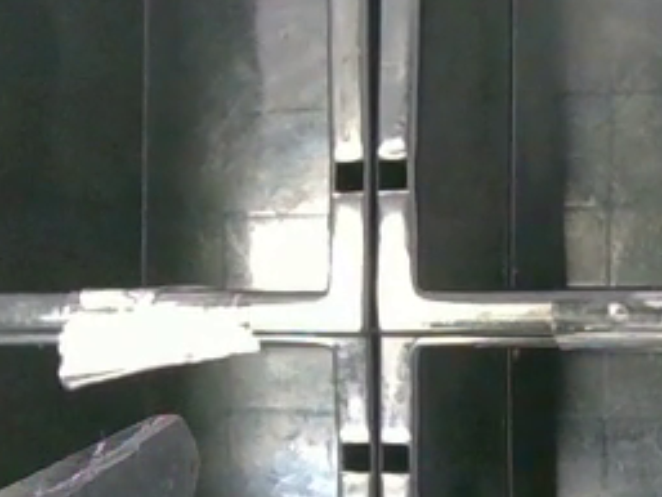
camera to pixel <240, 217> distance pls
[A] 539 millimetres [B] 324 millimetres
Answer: B
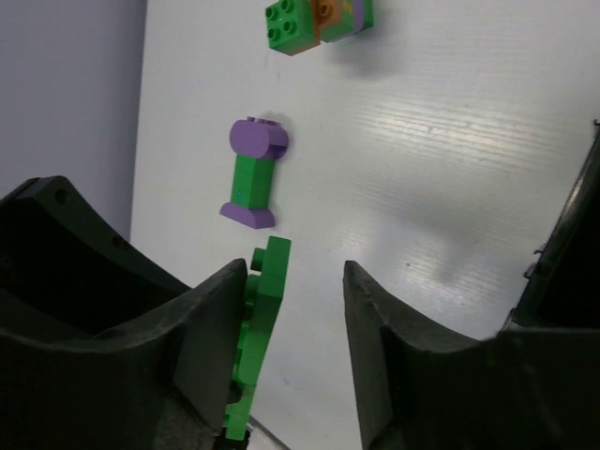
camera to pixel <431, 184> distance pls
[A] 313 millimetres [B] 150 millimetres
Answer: A
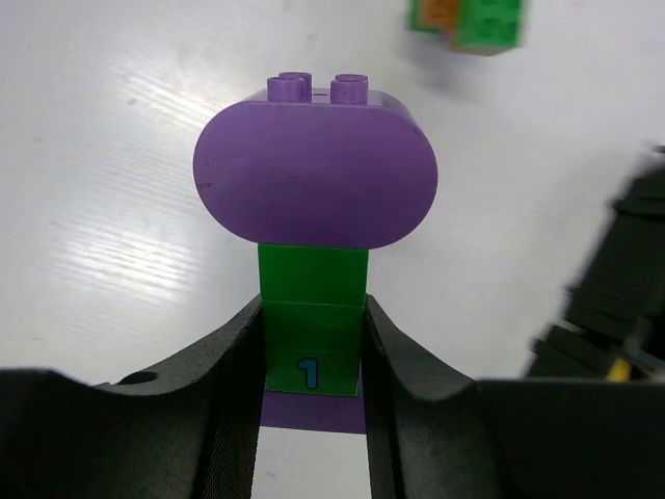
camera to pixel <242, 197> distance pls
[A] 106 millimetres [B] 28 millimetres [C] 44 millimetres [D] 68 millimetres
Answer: A
